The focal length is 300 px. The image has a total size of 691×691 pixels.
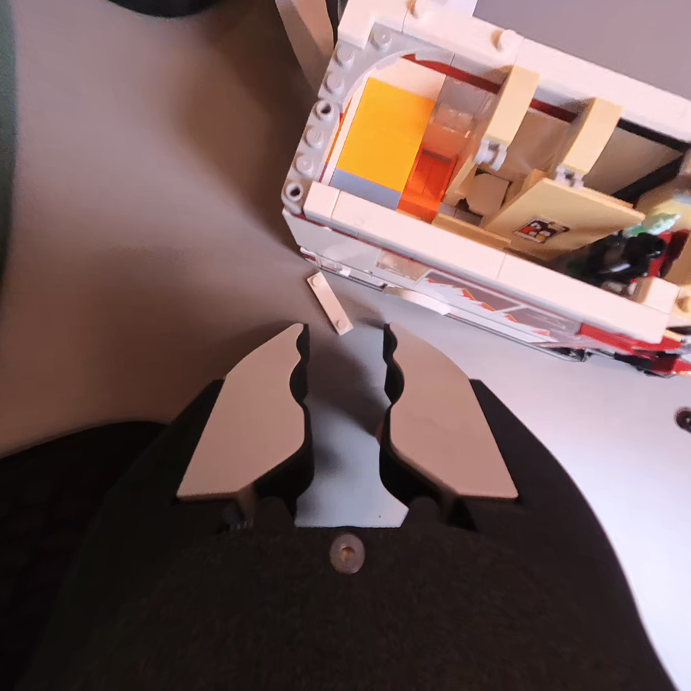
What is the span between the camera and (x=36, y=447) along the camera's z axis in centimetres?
14.1

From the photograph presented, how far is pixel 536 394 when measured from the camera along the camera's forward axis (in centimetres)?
14.8

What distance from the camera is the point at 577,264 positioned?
4.14 inches

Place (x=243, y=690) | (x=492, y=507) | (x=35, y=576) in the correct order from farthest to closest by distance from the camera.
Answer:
(x=35, y=576) > (x=492, y=507) > (x=243, y=690)

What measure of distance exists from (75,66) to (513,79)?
20.2 cm

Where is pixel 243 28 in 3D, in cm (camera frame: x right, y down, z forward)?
(-5.0, -15.7, 14.7)

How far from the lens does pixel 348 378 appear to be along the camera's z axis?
0.488ft

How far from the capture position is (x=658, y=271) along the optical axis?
0.295 feet

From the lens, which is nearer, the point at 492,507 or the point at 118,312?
the point at 492,507

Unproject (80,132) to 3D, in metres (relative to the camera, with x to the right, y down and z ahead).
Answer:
(-0.131, -0.105, 0.148)

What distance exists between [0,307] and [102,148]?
9.3cm

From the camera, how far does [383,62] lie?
0.276 feet

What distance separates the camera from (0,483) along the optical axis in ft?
0.424

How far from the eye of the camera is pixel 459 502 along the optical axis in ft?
0.202

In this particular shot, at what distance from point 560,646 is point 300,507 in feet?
0.418

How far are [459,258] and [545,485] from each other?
58mm

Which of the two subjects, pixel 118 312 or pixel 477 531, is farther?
pixel 118 312

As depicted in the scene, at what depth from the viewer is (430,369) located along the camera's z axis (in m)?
0.098

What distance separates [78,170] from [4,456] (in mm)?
147

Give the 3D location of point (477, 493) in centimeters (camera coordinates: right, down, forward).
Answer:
(2.8, 3.1, 6.2)

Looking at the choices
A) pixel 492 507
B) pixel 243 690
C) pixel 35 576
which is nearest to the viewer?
pixel 243 690

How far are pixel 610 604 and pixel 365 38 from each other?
13.5 centimetres

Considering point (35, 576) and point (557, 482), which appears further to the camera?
point (35, 576)
